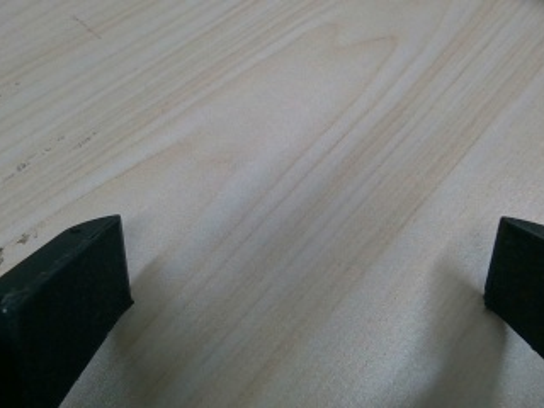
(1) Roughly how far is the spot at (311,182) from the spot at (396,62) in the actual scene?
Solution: Around 6.2 centimetres.
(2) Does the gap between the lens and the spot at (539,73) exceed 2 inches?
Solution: yes
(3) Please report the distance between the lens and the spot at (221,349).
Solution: Maybe 9.3 centimetres.
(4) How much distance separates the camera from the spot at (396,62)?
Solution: Close to 13.7 centimetres.
